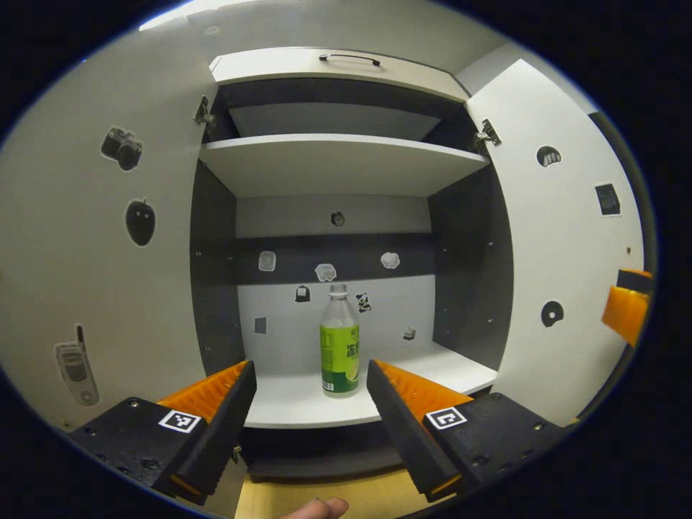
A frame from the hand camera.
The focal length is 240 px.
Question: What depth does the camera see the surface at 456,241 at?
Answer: Estimated at 0.477 m.

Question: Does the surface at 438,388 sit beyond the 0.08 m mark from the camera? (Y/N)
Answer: Y

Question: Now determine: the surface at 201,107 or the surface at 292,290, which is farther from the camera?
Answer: Looks like the surface at 292,290.

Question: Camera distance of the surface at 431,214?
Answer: Roughly 0.570 m.

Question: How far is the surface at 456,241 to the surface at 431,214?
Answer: About 0.130 m apart.

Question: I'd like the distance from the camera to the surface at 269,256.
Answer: It's 0.489 m away.

